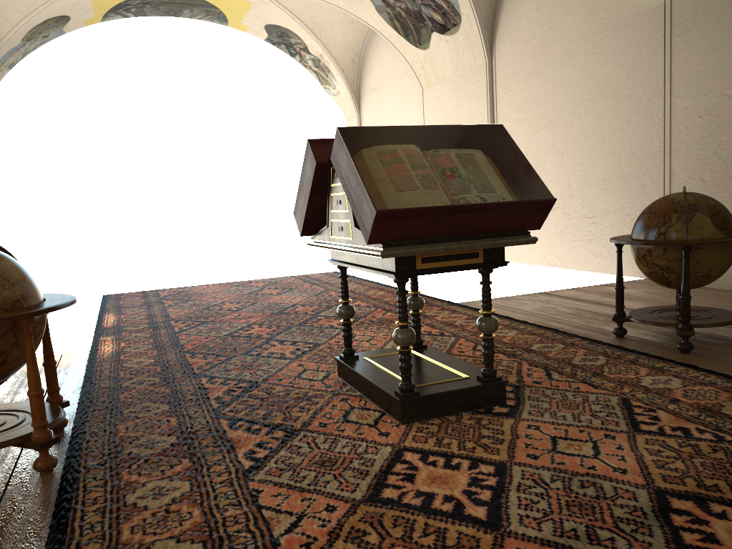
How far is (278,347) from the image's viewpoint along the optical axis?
664 centimetres

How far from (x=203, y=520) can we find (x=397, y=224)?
1.91 m

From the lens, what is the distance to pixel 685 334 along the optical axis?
5.47 m

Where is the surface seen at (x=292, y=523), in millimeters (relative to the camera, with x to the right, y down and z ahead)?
(-344, 1099, 2945)

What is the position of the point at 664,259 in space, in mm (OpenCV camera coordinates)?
(2659, -250, 5646)

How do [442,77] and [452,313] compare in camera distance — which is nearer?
[452,313]

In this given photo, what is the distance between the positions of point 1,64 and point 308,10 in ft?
28.0

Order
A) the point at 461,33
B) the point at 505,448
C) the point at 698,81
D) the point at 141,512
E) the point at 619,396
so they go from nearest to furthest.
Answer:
1. the point at 141,512
2. the point at 505,448
3. the point at 619,396
4. the point at 698,81
5. the point at 461,33

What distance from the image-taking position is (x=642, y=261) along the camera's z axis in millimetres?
5865

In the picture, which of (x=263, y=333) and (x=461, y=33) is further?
(x=461, y=33)

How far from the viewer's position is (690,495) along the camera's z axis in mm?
2978

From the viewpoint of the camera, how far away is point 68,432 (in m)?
4.46

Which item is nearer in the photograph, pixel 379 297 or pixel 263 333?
pixel 263 333

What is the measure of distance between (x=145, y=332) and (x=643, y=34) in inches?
328

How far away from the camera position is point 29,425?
3920 millimetres

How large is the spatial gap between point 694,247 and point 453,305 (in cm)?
346

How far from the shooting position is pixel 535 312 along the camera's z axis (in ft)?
25.6

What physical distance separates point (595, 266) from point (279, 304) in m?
5.54

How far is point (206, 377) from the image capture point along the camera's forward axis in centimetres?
563

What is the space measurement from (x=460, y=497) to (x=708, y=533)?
3.49 ft

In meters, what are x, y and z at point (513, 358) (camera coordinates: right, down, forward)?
(1.31, 0.63, 5.62)

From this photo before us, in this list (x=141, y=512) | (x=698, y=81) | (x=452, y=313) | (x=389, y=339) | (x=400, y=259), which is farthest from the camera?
(x=698, y=81)

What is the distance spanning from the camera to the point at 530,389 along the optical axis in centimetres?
470
